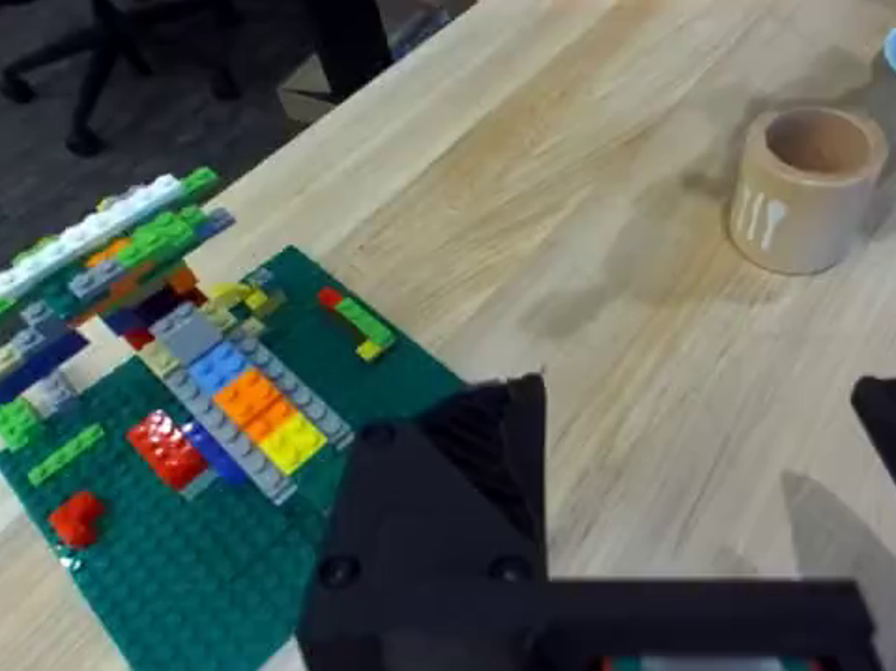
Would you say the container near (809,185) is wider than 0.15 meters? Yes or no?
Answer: no
